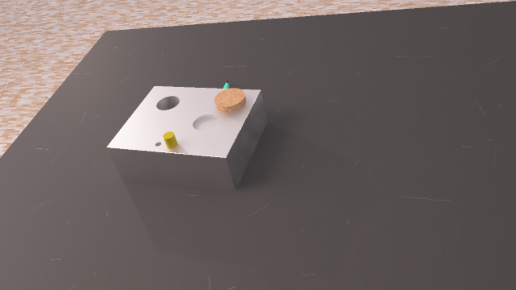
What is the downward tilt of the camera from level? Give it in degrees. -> 39 deg
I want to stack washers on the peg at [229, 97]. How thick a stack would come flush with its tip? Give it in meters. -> 0.01 m
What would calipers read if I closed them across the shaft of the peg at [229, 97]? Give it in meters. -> 0.05 m
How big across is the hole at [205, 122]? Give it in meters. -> 0.04 m
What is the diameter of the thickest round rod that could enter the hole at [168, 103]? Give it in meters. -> 0.04 m
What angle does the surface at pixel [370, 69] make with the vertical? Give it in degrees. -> 90 deg
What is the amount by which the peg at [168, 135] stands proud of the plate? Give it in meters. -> 0.02 m
